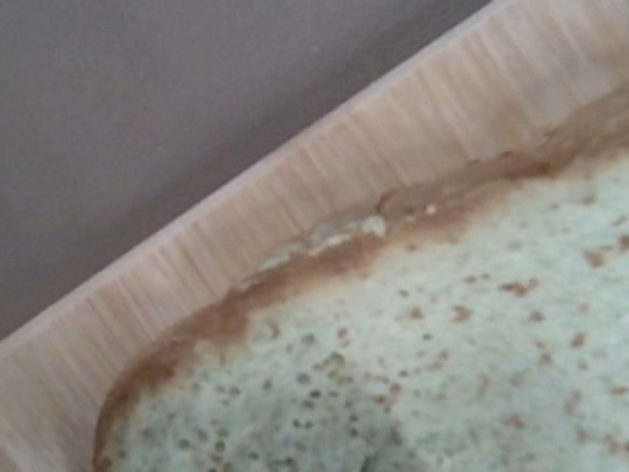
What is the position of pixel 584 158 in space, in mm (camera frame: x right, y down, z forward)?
(43, -12, 133)

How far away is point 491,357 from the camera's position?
5.44 inches

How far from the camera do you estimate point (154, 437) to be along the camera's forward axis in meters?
0.140

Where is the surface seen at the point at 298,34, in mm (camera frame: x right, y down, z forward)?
(-3, -38, 155)

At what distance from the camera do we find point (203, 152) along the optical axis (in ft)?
0.521

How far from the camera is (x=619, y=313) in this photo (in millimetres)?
137

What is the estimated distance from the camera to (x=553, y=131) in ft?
0.475

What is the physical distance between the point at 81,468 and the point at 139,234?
4.9 cm

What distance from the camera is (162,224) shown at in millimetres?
161

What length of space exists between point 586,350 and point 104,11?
10.8cm

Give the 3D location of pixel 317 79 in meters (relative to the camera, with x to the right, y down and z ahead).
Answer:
(0.000, -0.030, 0.157)

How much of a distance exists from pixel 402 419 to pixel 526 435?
0.022m

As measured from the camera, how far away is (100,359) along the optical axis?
0.155 meters

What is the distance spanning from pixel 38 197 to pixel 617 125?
108mm

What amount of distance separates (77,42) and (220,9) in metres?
0.029

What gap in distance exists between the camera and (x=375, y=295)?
136mm

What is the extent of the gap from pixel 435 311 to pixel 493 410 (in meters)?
0.021

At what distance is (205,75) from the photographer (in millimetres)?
156
